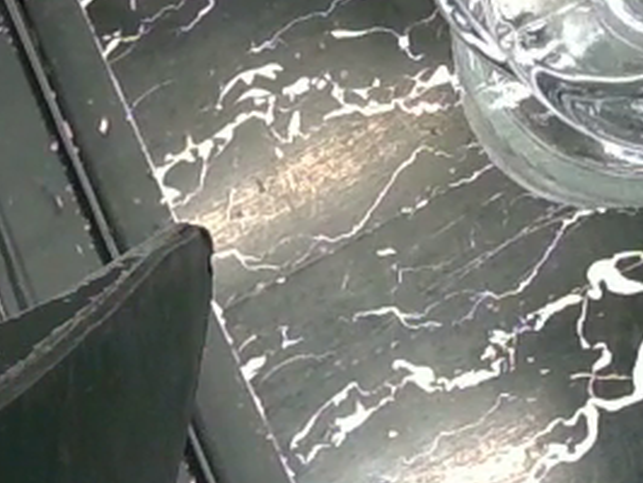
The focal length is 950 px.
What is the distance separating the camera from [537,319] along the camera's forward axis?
451mm

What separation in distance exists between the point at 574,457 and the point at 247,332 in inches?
6.69

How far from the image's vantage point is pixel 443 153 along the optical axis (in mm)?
473

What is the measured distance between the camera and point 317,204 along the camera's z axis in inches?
19.23

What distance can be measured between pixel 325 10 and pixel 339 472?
234 mm

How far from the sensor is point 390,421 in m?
0.465

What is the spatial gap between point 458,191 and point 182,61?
0.168 m

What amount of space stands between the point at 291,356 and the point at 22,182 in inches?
6.97

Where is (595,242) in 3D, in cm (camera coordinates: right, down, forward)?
(13.2, 0.1, 44.7)

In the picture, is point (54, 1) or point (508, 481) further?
point (54, 1)

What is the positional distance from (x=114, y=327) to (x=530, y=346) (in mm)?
362

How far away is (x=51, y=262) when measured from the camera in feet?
1.715

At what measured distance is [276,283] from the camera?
49.0 centimetres

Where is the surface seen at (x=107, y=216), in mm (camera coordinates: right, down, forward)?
(-111, -15, 524)

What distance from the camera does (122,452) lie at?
0.116m

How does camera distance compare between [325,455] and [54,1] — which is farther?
[54,1]

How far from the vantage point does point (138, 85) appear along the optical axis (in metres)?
0.526

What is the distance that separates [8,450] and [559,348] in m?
0.385

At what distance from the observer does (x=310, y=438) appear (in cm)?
47.5

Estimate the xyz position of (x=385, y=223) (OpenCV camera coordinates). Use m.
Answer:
(0.033, -0.009, 0.477)
